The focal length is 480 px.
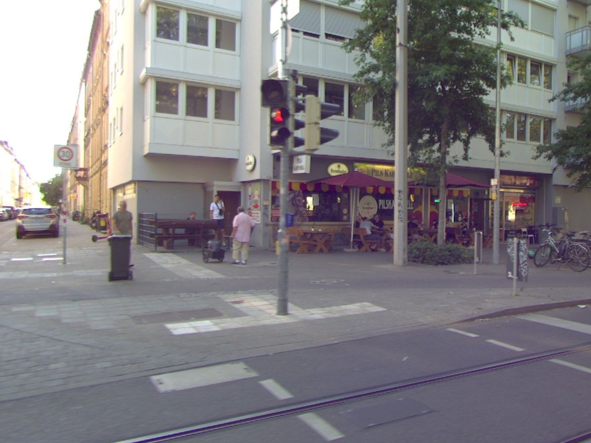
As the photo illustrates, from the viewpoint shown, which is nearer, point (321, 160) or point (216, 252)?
point (216, 252)

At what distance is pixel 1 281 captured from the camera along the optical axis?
1008 centimetres

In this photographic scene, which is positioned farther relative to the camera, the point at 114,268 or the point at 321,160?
the point at 321,160

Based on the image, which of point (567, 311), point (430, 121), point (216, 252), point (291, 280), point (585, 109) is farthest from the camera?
point (585, 109)

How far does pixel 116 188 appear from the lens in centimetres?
2564

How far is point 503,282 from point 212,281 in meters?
5.98

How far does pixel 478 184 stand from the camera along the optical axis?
22.8 metres

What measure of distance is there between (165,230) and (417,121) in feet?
31.5

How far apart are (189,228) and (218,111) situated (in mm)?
4645

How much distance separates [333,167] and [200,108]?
18.6 ft

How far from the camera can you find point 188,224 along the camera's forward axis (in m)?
17.1

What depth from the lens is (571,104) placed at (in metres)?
20.1

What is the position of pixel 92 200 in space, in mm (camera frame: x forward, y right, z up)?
(40550, -16345, 1612)

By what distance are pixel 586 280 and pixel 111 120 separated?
22951 mm

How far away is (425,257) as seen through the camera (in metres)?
13.9

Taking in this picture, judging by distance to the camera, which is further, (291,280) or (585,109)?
(585,109)

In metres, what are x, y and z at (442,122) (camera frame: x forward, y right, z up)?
(14.84, 4.65, 3.00)

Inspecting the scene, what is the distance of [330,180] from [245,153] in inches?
136

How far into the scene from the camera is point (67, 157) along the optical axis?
44.7 ft

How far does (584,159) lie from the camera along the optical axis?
18.1m

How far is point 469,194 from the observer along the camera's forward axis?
22.7 metres

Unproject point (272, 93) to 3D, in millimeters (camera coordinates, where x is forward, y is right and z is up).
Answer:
(6786, -317, 1724)

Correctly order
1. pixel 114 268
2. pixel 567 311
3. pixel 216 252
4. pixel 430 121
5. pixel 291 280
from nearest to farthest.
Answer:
pixel 567 311
pixel 291 280
pixel 114 268
pixel 216 252
pixel 430 121
